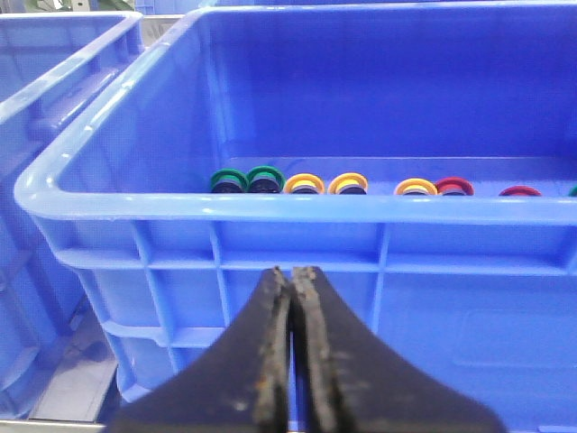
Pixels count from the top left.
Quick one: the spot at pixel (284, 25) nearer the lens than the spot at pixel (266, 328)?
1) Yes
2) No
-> 2)
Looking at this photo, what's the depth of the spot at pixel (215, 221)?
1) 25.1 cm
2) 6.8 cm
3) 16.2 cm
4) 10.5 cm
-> 3)
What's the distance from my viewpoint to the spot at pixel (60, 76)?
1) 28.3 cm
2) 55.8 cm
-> 1)
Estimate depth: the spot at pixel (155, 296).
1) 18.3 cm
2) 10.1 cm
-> 1)
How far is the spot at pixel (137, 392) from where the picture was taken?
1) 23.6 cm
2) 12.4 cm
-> 1)
